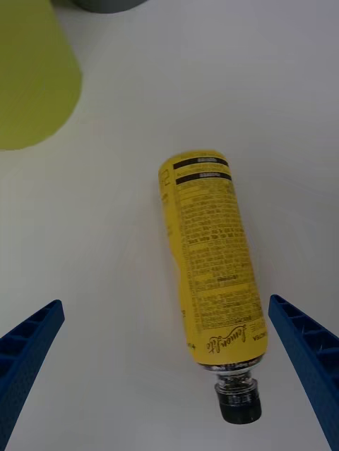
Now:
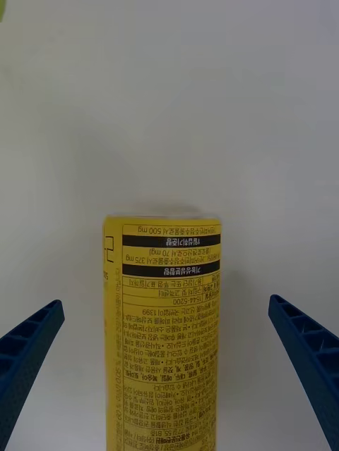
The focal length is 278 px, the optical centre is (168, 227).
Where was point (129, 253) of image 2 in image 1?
[178, 171]
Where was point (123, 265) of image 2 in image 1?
[176, 180]
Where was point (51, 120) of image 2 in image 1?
[112, 142]
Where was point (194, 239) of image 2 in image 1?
[213, 158]
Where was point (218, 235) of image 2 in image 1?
[226, 162]
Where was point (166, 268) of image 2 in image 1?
[201, 173]
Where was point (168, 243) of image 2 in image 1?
[199, 160]
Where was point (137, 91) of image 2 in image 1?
[161, 116]
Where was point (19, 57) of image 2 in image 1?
[90, 115]
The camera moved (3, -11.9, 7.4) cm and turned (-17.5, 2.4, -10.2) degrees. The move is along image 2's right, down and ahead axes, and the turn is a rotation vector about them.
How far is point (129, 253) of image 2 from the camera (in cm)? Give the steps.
Match in image 1: (178, 171)
Lens distortion: small
Corrected for the turn = (178, 171) rotated by (17.5, -2.4, 10.2) degrees = (186, 76)
Parallax in y = 76 − 253 = -177 px
Pixels from centre = 76 − 227 = -151 px
Depth = (focal length × move down − pixels from centre × move ahead) ÷ parallax = (278 × (-11.9) − (-151) × 7.4) ÷ (-177) = (-3308.2 − (-1117.4)) ÷ (-177) = -2190.8 ÷ (-177) = 12.4 cm
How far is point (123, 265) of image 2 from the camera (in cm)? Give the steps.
Match in image 1: (176, 180)
Lens distortion: small
Corrected for the turn = (176, 180) rotated by (17.5, -2.4, 10.2) degrees = (182, 87)
Parallax in y = 87 − 265 = -178 px
Pixels from centre = 87 − 227 = -140 px
Depth = (focal length × move down − pixels from centre × move ahead) ÷ parallax = (278 × (-11.9) − (-140) × 7.4) ÷ (-178) = (-3308.2 − (-1036)) ÷ (-178) = -2272.2 ÷ (-178) = 12.8 cm
